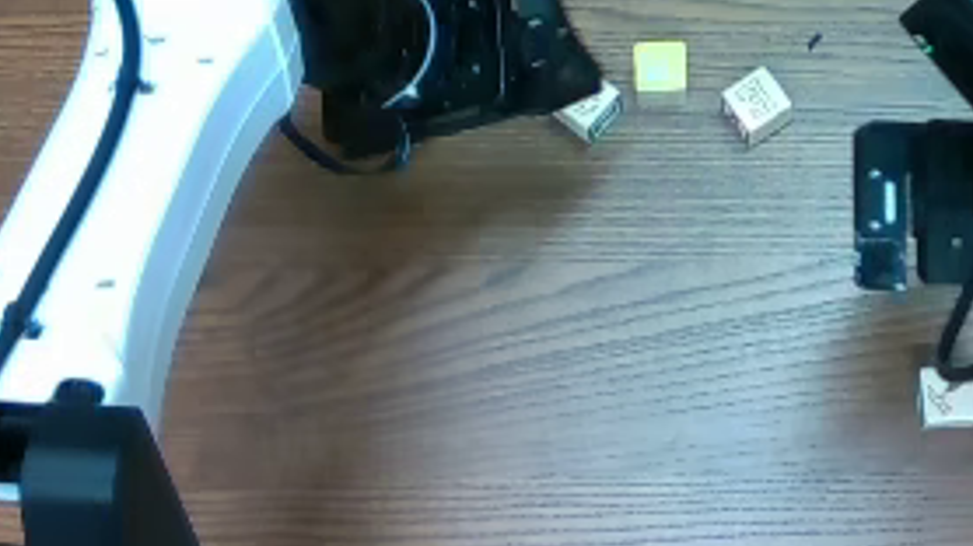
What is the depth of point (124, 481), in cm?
41.9
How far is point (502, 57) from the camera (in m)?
0.721
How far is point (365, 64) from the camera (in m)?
0.686
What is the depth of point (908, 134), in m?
0.653
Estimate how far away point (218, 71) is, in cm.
52.8
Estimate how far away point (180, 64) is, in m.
0.525
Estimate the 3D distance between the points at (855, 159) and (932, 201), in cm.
3.8
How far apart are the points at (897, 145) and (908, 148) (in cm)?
0.5
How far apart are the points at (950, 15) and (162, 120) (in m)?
0.259
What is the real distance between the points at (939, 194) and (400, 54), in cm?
24.2
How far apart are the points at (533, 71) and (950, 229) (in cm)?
21.4
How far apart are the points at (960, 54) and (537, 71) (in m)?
0.252
